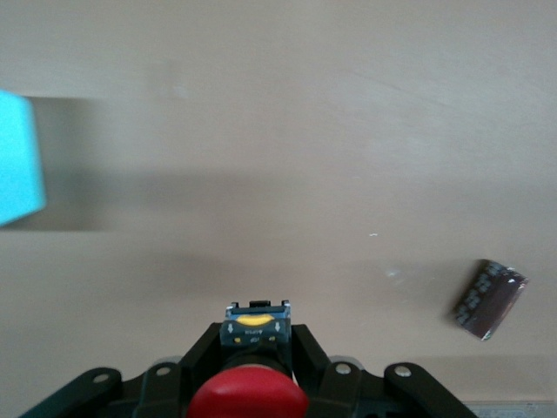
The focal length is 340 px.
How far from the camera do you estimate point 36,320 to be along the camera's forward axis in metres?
0.31

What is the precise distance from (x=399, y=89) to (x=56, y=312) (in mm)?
356

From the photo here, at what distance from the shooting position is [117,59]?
0.26 meters

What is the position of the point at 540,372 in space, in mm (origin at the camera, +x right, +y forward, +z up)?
(240, 309, -147)

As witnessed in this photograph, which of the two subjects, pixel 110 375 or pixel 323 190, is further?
pixel 323 190

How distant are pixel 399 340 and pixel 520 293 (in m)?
0.11

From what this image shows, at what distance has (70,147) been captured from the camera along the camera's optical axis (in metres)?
0.28

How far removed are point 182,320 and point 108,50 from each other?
23.3 cm

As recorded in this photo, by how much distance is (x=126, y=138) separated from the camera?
276 mm

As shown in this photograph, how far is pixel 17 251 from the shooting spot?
0.30 metres

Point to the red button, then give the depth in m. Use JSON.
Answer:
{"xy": [248, 396], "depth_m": 0.099}

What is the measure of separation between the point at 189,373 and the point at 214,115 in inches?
8.16

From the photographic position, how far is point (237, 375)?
0.344 feet

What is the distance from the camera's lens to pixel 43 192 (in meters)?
0.28

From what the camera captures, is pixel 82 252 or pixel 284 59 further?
pixel 82 252

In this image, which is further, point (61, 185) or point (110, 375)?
point (61, 185)

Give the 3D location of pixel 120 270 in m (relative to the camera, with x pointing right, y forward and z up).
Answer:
(-0.142, 0.298, -0.051)

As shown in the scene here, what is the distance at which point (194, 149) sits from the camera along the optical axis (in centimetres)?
27.7
